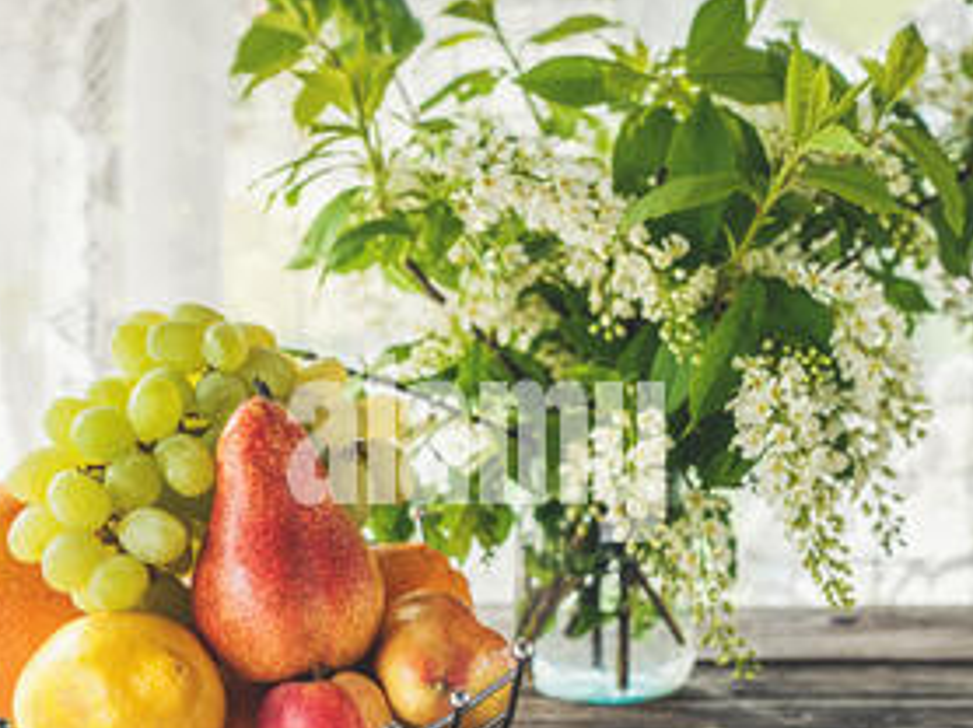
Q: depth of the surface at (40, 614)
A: Estimated at 68.4 centimeters.
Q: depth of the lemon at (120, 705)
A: Estimated at 61.1 centimeters.
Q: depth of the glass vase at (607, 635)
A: Estimated at 90.7 centimeters.
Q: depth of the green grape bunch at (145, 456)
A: Estimated at 67.8 centimeters.
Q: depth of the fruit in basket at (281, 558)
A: Estimated at 63.8 centimeters.
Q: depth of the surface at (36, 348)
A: Estimated at 107.9 centimeters.
